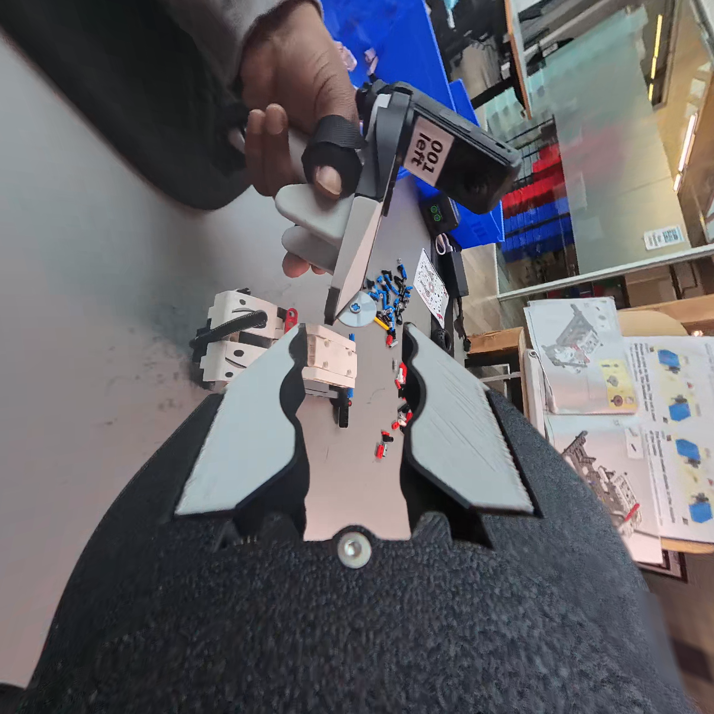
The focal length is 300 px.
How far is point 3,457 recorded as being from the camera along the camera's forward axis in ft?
0.499

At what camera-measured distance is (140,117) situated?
0.206m

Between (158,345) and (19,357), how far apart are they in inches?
2.62

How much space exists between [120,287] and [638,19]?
694.4 cm

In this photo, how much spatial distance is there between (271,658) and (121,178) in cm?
28.1

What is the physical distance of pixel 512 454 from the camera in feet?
0.241

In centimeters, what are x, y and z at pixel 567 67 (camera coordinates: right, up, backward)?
(309.2, 424.4, -439.7)

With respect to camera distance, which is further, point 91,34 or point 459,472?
point 91,34

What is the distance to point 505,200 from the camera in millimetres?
4674

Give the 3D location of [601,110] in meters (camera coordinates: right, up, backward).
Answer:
(3.244, 3.264, -3.968)

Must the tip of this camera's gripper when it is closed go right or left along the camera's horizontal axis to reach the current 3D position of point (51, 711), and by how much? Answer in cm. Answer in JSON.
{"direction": "left", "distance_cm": 4.0}

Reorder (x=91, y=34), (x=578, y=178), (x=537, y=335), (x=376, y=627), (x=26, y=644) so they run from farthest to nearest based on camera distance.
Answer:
(x=578, y=178) → (x=537, y=335) → (x=91, y=34) → (x=26, y=644) → (x=376, y=627)

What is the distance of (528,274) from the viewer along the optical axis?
4.920m

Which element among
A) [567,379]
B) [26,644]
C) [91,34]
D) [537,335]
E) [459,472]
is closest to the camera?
[459,472]

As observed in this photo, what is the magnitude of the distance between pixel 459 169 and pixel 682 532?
54.5cm

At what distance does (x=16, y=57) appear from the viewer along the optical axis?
0.175m

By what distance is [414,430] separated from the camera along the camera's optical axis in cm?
7.9

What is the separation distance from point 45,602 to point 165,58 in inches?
14.12

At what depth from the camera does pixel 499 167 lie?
20.3cm

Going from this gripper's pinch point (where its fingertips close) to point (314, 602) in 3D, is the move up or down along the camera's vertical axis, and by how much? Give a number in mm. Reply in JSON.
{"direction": "down", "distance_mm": 52}

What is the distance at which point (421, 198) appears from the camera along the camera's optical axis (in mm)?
629

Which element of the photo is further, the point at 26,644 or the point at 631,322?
the point at 631,322

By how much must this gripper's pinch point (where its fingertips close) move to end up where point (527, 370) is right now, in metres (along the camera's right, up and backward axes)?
(0.279, -0.037, -0.339)

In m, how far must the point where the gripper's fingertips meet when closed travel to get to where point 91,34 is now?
0.254

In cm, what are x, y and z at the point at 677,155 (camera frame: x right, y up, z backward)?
(374.3, 235.7, -349.9)

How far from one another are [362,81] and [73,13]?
42.9cm

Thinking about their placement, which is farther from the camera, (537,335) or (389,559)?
(537,335)
